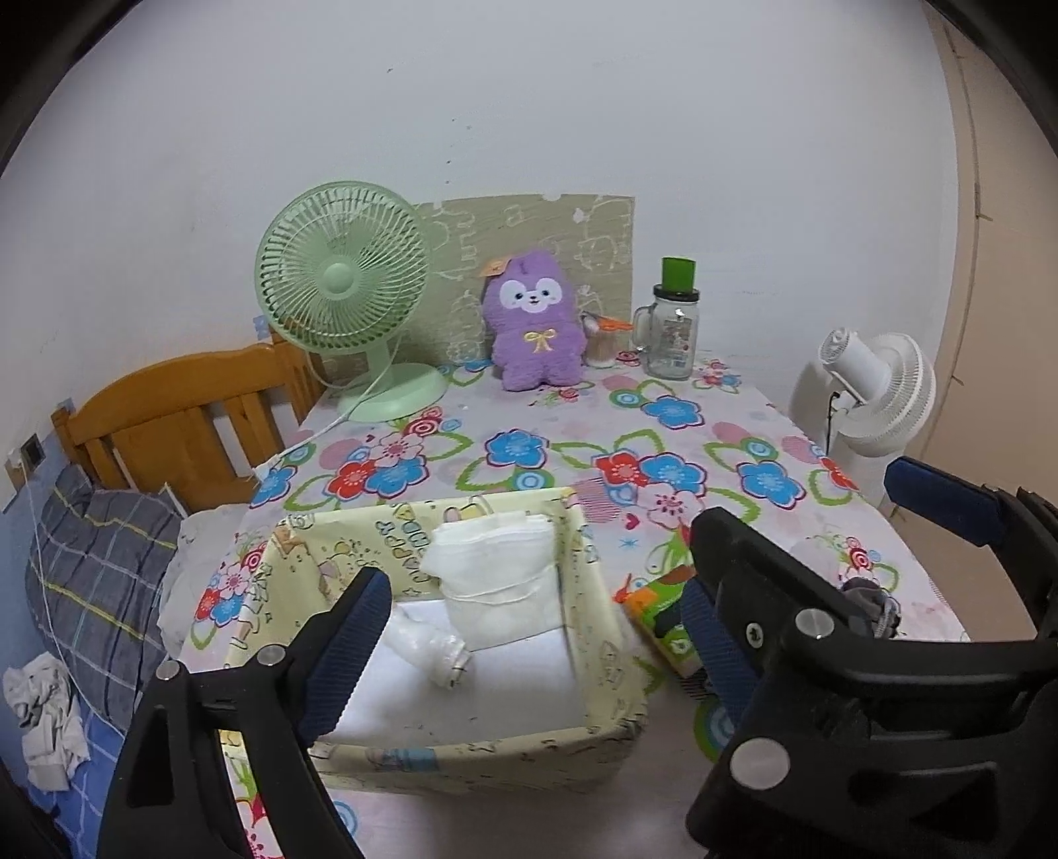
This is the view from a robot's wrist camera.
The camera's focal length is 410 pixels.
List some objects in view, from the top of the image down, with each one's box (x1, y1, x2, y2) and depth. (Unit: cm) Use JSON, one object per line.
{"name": "green electric fan", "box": [255, 181, 446, 423], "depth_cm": 37.4}
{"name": "beige patterned board", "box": [399, 194, 634, 365], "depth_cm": 60.0}
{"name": "purple plush toy", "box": [483, 250, 587, 391], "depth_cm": 55.7}
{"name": "glass mason jar", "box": [632, 285, 699, 380], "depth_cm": 57.1}
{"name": "white plastic roll", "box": [819, 328, 891, 402], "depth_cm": 59.0}
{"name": "beige patterned board", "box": [226, 488, 646, 792], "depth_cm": 24.0}
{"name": "white tissue pack", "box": [422, 511, 563, 651], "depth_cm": 22.8}
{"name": "green snack package", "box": [616, 565, 702, 678], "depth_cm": 25.1}
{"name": "white plastic roll", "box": [381, 603, 471, 689], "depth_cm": 22.9}

